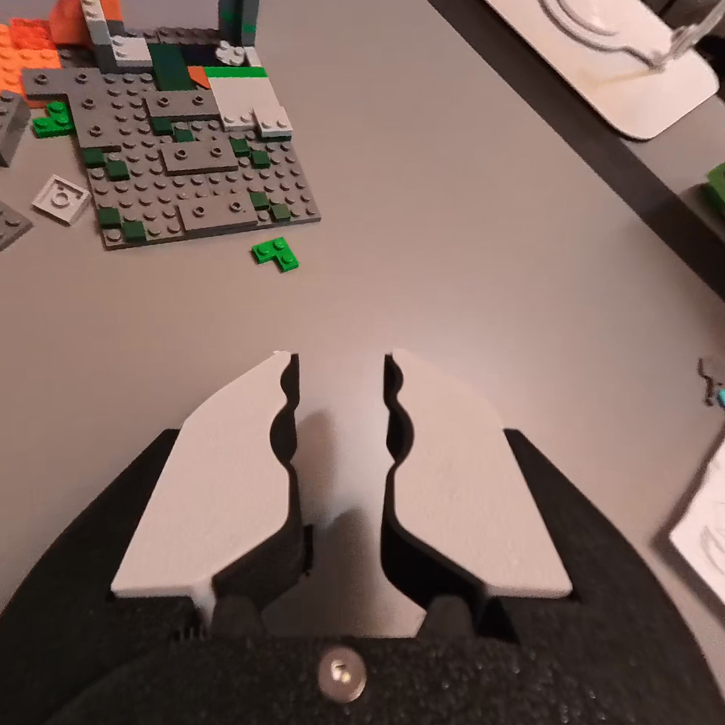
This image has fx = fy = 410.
Question: What's the camera's distance to the spot at (291, 145)? I need it in centimeters. No need to be exact.
Answer: 22 centimeters

Question: Which object lies further away from the lens, the spot at (103, 54) or the spot at (192, 513)?
Answer: the spot at (103, 54)

Question: Can you tell me which is farther away, the spot at (103, 587) or the spot at (113, 254)?
Answer: the spot at (113, 254)

Question: I want to know how far the spot at (705, 226) is from the camera. I need it in centimeters. No need to be exact.
Answer: 30 centimeters

Question: Estimate how far the spot at (705, 226) lies from the spot at (192, 513) in the physical scene. I need it in centimeters. No need to be exact.
Answer: 37 centimeters

Question: What's the camera depth reading for the spot at (121, 677)? I need it in centimeters. No need to be exact.
Answer: 5 centimeters

Question: If you stretched a string from the spot at (291, 145) straight to the spot at (121, 677), how long would it be? I need it in centimeters. No need to be exact.
Answer: 23 centimeters

